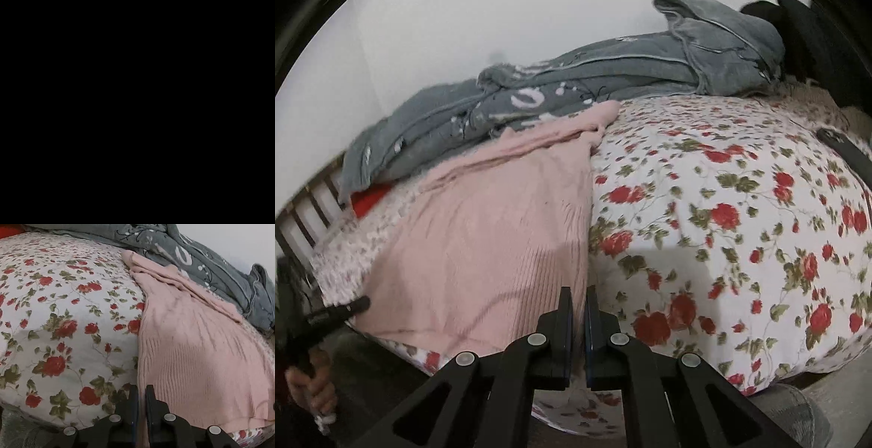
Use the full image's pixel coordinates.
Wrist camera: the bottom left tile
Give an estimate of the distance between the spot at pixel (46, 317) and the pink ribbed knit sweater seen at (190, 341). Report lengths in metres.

About 0.165 metres

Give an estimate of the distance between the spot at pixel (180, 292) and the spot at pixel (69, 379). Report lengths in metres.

About 0.257 metres

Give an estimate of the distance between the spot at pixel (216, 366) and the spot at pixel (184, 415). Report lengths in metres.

About 0.081 metres

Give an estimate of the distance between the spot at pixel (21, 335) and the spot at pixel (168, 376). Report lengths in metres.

About 0.157 metres

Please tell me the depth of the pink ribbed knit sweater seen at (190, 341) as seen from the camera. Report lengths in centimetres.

About 17.1 centimetres

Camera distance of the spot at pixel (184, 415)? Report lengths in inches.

About 4.7 inches

